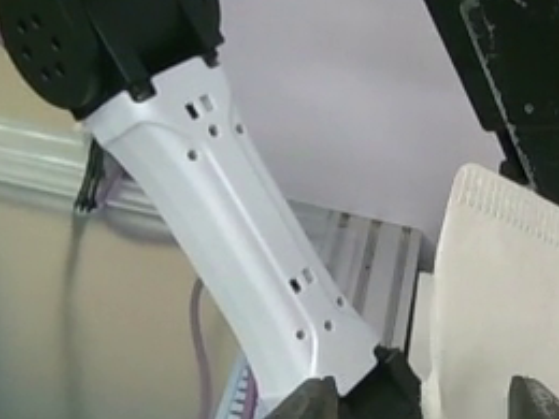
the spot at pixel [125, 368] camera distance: 0.650 m.
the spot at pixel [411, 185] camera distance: 0.771 m.
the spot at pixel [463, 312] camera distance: 0.151 m.
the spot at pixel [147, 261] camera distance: 0.738 m.
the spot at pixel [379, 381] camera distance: 0.477 m.
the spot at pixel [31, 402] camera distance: 0.620 m.
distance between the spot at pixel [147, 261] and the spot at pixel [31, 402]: 0.164 m.
